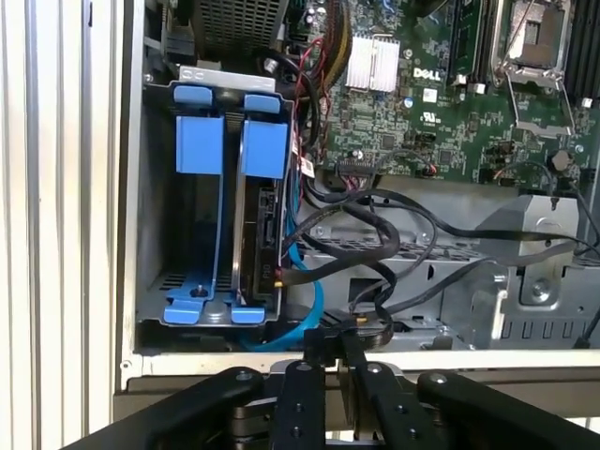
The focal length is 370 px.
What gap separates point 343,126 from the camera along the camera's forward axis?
32.1 cm

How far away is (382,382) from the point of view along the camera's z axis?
10.5cm

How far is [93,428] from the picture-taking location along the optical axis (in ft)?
1.063

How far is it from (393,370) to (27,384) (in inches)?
13.11

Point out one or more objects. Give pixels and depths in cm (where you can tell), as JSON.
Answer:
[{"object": "disk", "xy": [255, 235], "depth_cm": 18.8}, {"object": "blue wire", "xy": [319, 302]}]

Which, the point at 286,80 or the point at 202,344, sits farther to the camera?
the point at 286,80

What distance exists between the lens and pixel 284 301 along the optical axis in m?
0.207

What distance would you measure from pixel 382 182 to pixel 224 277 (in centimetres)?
18.2

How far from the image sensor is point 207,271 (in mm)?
263

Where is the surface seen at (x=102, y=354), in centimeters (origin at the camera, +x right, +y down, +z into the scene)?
(-17.1, 10.8, 31.9)

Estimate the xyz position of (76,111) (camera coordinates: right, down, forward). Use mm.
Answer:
(-179, -95, 295)

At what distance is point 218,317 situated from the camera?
19.1 centimetres

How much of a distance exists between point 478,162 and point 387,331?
24.9 centimetres

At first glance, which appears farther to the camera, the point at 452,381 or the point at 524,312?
the point at 524,312

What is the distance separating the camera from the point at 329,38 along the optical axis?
24.8cm

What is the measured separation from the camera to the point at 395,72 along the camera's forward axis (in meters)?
0.319

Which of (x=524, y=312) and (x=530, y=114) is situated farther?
(x=530, y=114)

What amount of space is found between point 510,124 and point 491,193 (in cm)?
6.8
